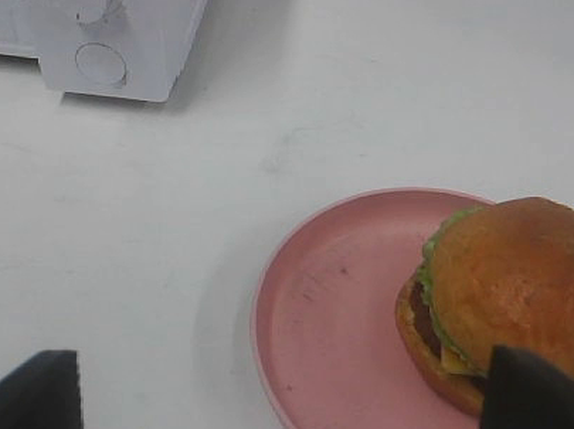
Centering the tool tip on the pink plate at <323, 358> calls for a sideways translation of 29 millimetres right.
